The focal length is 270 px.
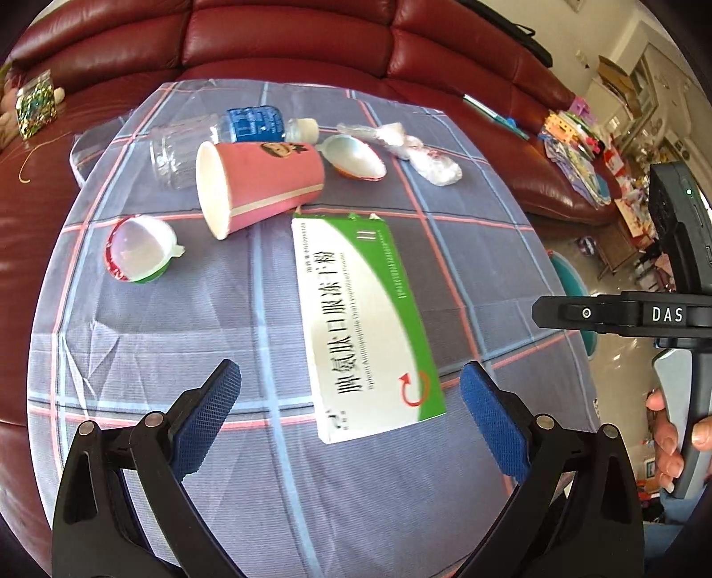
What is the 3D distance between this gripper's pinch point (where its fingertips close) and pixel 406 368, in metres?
0.039

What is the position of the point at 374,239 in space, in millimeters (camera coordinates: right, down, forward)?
(19, -34, 188)

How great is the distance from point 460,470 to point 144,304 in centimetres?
25.3

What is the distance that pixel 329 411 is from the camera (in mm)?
127

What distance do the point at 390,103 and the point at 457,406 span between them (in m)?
0.551

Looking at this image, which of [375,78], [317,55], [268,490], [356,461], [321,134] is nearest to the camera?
[268,490]

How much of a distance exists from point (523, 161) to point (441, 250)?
77.5cm

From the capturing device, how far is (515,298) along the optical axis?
25.2cm

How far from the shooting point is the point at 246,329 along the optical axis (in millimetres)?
166

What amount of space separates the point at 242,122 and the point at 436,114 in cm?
45.9

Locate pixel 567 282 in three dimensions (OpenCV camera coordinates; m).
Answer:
(0.483, -0.015, 0.456)

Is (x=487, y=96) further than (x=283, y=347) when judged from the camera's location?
Yes

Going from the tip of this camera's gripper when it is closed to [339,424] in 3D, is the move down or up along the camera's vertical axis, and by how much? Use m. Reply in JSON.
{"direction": "down", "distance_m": 0.033}

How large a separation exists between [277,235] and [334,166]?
0.094 meters

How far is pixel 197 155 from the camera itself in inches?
6.46

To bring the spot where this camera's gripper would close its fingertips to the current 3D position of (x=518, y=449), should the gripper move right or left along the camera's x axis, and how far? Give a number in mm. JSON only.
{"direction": "right", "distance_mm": 50}

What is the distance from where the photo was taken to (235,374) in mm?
102

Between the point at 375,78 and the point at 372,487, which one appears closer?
the point at 372,487

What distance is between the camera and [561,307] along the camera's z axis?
0.118m

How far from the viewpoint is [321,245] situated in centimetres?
17.2

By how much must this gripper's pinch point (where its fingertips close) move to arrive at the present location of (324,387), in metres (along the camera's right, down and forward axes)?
(-0.011, 0.015, 0.002)

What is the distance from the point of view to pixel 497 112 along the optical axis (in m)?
0.964

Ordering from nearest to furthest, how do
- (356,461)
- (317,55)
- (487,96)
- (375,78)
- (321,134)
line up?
(356,461)
(321,134)
(317,55)
(375,78)
(487,96)

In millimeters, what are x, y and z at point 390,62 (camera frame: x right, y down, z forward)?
(159, -823, 735)

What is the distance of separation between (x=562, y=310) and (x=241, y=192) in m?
0.201

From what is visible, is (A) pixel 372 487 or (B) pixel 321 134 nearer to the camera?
(A) pixel 372 487

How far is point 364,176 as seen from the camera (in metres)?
0.247
